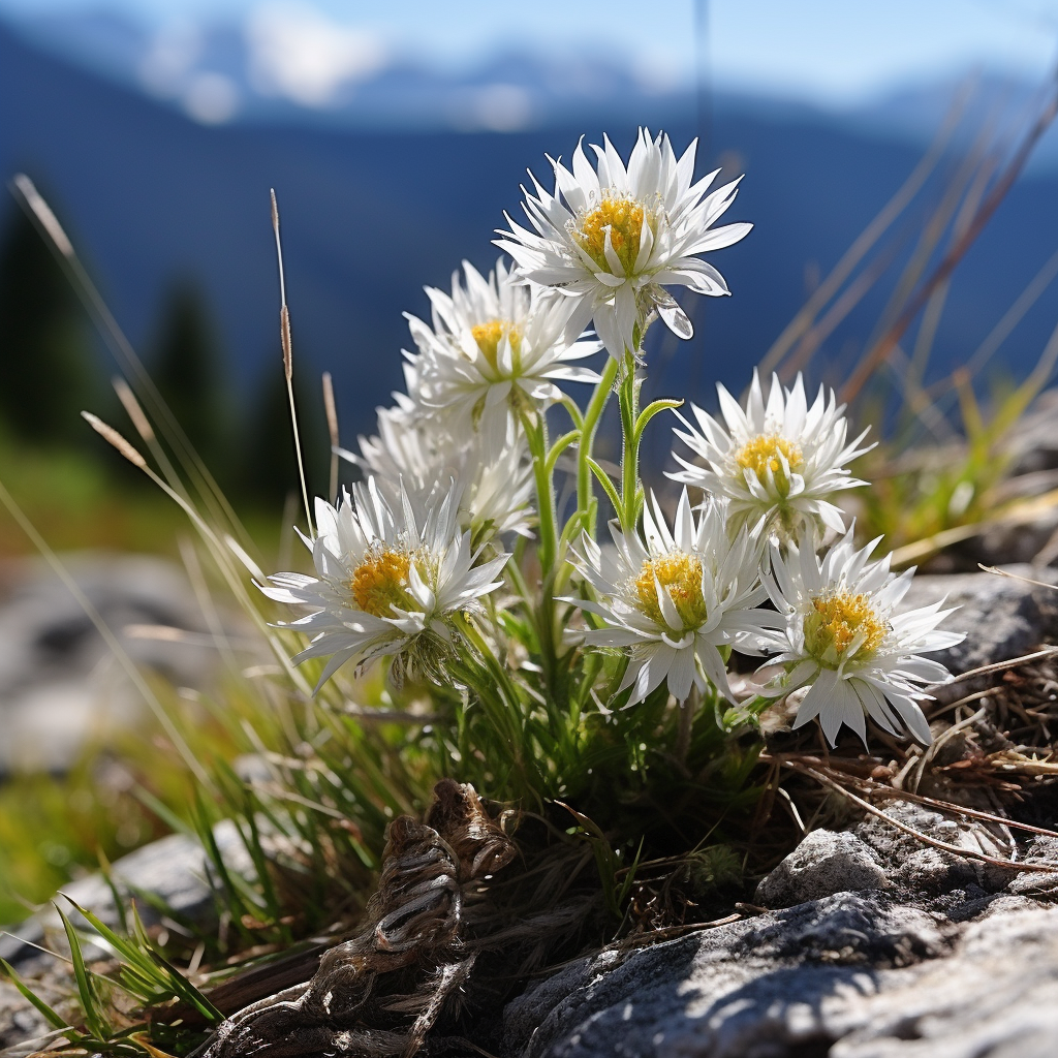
To pick up the white edelweiss flower at (625, 236), how wide is it across? -> Looks like 4 centimeters.
Across, is the yellow disc floret at (842, 628) bigger than 3 centimeters? Answer yes or no. -> No.
Work out how far the lichen-covered rock at (822, 870) is from the camera's viewpoint. -> Depth: 28 centimeters.
The lichen-covered rock at (822, 870) — real length? -> It's about 2 centimeters long.
How far do you reckon the white edelweiss flower at (625, 236) is from the thin plant stalk at (290, 365)? -> The distance is about 8 centimeters.
